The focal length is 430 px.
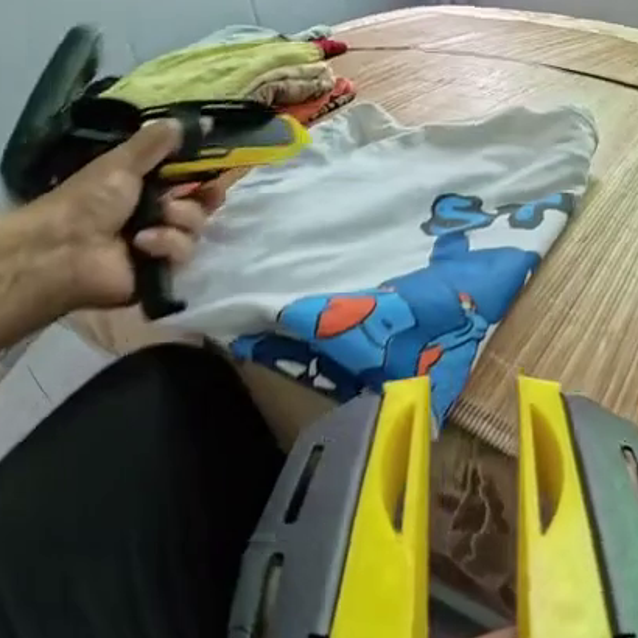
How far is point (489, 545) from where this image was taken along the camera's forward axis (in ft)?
0.674

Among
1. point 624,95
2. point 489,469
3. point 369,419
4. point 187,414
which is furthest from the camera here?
point 624,95

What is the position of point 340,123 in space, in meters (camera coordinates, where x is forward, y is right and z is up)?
(0.468, 0.011, 0.213)

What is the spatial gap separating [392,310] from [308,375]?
2.38 inches

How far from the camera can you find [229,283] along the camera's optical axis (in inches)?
12.76

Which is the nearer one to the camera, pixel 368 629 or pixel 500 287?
pixel 368 629

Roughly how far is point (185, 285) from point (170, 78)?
1.284 ft

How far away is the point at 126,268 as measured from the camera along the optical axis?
10.73 inches

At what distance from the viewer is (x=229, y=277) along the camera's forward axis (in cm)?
32.7

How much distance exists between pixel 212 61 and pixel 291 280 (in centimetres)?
45.1

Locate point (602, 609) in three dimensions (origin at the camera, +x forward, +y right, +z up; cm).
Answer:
(4.5, 4.0, -4.4)

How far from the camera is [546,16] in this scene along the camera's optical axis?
4.004 ft

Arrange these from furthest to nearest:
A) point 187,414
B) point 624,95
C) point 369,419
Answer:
point 624,95, point 187,414, point 369,419

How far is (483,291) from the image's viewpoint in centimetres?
24.3

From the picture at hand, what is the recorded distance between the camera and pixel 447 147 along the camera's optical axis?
40.8cm

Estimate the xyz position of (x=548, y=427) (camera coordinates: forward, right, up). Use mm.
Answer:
(84, 50, -23)

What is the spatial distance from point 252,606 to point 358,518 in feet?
0.082

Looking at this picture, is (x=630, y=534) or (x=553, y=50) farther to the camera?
(x=553, y=50)

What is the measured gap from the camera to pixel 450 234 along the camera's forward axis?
1.006 feet

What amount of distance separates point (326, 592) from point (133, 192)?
10.01 inches

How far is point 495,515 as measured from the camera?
0.199 m

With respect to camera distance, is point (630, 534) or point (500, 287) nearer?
point (630, 534)

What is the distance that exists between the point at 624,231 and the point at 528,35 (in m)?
0.968
